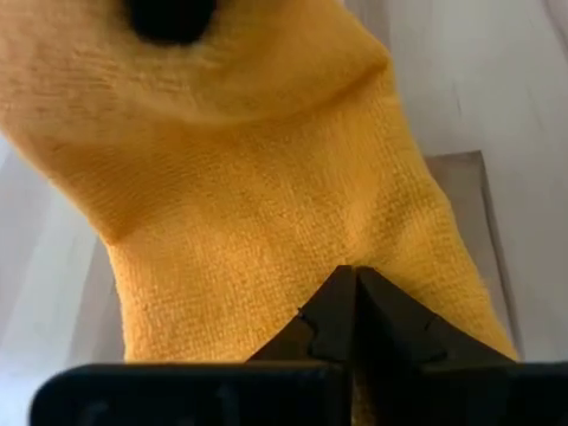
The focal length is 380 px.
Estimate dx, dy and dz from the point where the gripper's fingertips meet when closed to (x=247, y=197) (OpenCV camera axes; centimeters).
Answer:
(-3.1, -2.5, 1.2)

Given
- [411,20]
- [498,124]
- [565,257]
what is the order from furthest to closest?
[411,20], [498,124], [565,257]

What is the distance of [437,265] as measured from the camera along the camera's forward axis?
0.093 m

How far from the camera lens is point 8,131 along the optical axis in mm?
93

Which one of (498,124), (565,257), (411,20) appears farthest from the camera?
(411,20)

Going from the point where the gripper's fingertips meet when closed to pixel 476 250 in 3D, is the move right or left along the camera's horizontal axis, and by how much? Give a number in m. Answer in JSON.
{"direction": "right", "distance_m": 0.031}

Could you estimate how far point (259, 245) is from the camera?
0.114 metres

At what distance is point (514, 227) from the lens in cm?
9.6

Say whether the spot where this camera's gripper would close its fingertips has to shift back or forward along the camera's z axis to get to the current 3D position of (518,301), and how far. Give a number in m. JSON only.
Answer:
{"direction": "back", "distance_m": 0.019}

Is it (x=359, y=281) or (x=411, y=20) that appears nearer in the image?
(x=359, y=281)

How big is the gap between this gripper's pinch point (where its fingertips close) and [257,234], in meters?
0.032

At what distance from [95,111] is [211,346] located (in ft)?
0.221

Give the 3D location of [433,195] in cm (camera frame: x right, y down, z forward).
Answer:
(4.1, -0.5, 10.0)

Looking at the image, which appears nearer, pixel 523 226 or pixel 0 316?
pixel 523 226

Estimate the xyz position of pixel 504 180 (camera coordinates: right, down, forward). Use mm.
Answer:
(62, -9, 102)

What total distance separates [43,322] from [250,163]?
96mm

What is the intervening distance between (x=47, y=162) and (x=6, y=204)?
0.337 ft

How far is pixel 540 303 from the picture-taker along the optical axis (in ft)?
0.285

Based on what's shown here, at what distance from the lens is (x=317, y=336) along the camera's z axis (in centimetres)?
6.5

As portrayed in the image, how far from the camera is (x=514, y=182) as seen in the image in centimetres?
10.1

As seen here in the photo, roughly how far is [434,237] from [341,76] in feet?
0.183

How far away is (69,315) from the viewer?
14.1 cm

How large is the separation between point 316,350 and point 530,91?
10.4 cm

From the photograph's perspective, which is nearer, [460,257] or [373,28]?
[460,257]

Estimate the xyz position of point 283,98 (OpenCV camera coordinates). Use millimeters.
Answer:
(0, -34, 115)

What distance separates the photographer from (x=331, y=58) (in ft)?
0.366

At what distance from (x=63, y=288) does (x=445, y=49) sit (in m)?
0.162
